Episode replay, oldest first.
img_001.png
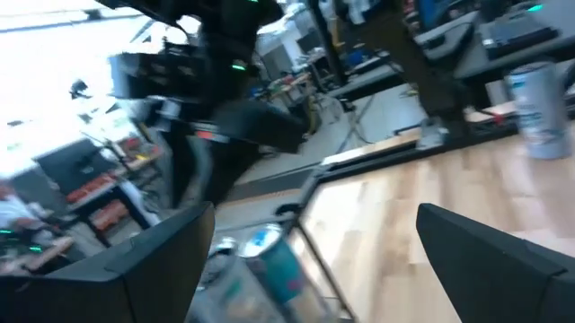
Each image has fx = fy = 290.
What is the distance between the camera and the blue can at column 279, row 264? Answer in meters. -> Approx. 0.307 m
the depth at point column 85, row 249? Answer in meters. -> Approx. 2.712 m
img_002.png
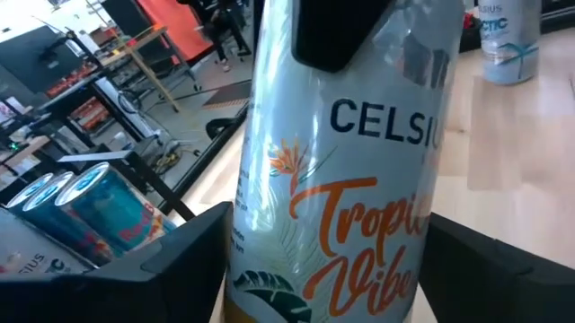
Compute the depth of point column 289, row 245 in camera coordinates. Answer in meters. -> Approx. 0.068 m
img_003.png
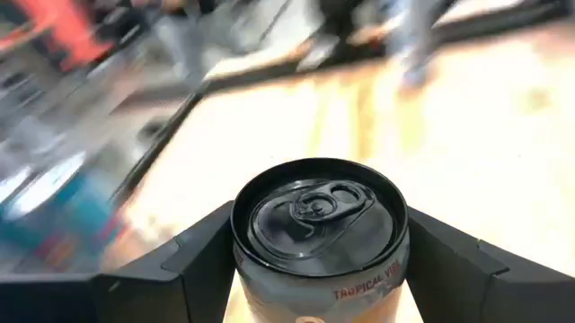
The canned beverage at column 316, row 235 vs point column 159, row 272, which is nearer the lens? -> Point column 159, row 272
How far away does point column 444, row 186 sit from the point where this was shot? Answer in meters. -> Approx. 0.337 m
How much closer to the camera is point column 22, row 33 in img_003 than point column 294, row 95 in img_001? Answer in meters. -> 1.567 m
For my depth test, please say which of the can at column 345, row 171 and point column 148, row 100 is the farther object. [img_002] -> Point column 148, row 100
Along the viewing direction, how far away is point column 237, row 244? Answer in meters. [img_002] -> Approx. 0.076 m
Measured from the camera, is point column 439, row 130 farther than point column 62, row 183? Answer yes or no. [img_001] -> No
